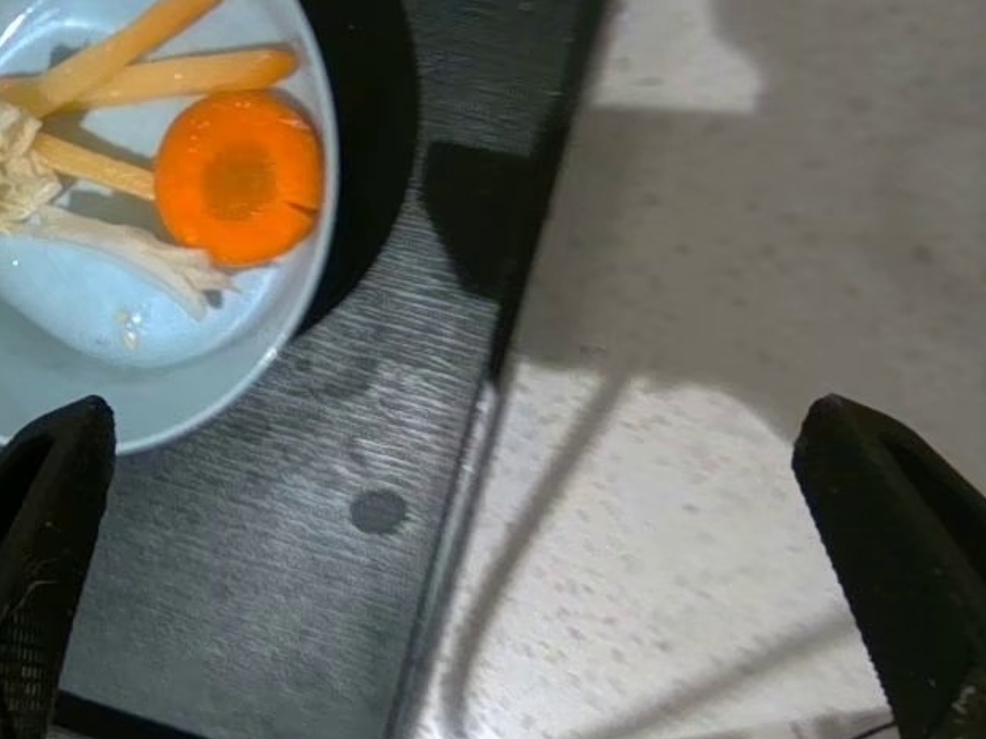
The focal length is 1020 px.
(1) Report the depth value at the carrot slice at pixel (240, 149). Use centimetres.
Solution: about 21.8 centimetres
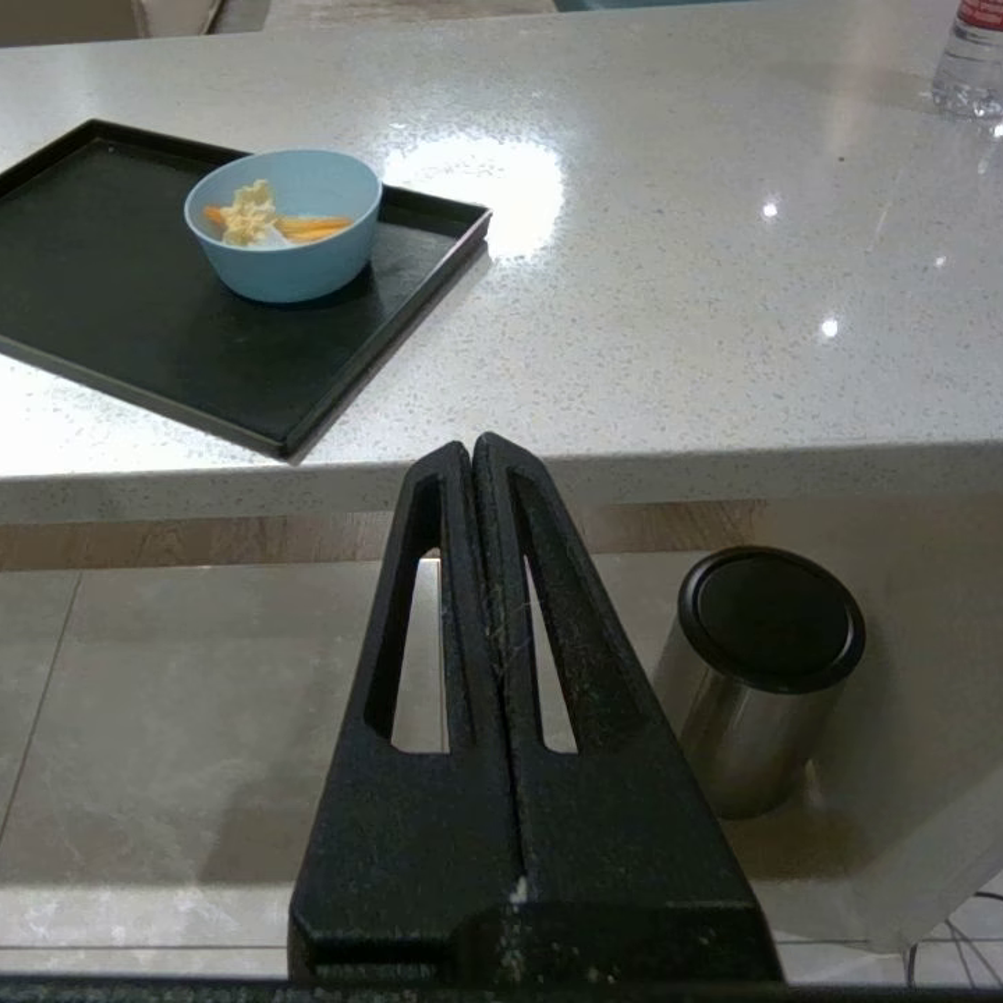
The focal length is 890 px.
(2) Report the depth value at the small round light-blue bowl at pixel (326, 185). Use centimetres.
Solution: about 57.3 centimetres
